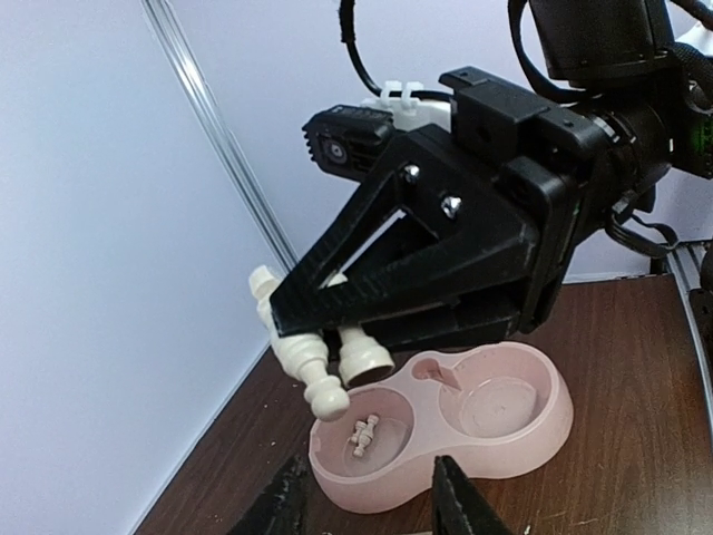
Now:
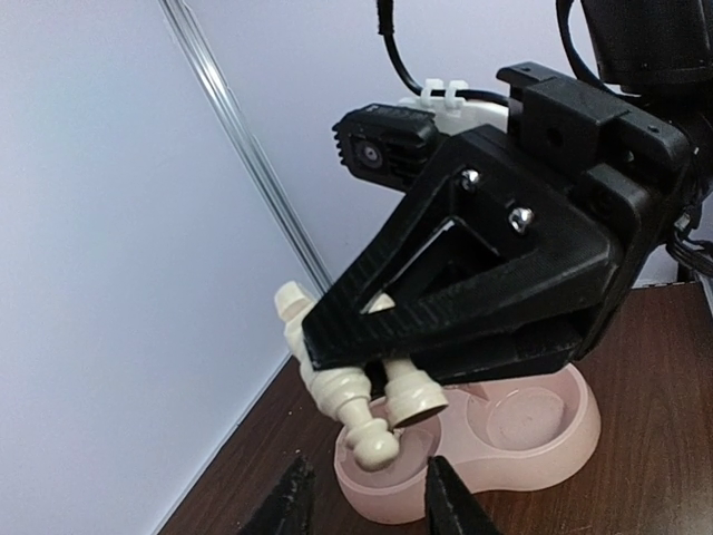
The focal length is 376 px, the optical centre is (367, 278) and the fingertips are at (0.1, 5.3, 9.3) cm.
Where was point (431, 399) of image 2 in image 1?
[379, 359]
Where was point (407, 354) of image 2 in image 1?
[357, 323]
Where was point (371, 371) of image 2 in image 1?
[329, 339]
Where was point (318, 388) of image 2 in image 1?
[283, 353]
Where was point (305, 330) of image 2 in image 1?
[272, 304]
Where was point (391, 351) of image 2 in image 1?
[341, 319]
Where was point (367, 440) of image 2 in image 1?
[321, 394]
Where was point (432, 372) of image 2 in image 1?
[381, 340]
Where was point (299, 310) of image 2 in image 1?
[268, 289]
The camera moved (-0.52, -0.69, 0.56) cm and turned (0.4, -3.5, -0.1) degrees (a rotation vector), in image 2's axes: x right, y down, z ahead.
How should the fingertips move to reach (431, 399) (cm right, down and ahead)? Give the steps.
Same point in image 1: (379, 359)
Lens distortion: too large to triangulate
Depth ≈ 8.9 cm
Right of the camera ≈ 1.6 cm
Down from the camera ≈ 3.0 cm
From the fingertips = (right, down, depth) - fingertips = (1.6, 3.0, 8.9) - (0.1, 5.3, 9.3) = (1.5, -2.3, -0.4) cm
If I closed now, would that point be between the fingertips? no
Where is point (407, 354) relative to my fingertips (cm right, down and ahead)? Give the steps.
Same point in image 1: (357, 323)
Lens distortion: small
Without the rotation = (357, 323) rotated by (-0.4, 3.5, 0.1) degrees = (380, 326)
Disparity in y = 326 - 354 = -28 px
Pixels from centre = 326 - 278 = 48 px
Depth = (focal length * move down - pixels from centre * move ahead) / disparity = (376 * (-0.69) - 48 * 0.56) / (-28) = (-259.44 - 26.88) / (-28) = -286.32 / (-28) = 10.2 cm
Right of the camera = (x - centre x) * depth / focal length = (407 - 367) * 10.2 / 376 = 1.1 cm
Down from the camera = (y - centre y) * depth / focal length = (354 - 278) * 10.2 / 376 = 2.1 cm
From the fingertips = (right, down, depth) - fingertips = (1.1, 2.1, 10.2) - (0.1, 5.3, 9.3) = (1.0, -3.2, 0.9) cm
If I closed now, would that point be between the fingertips? no
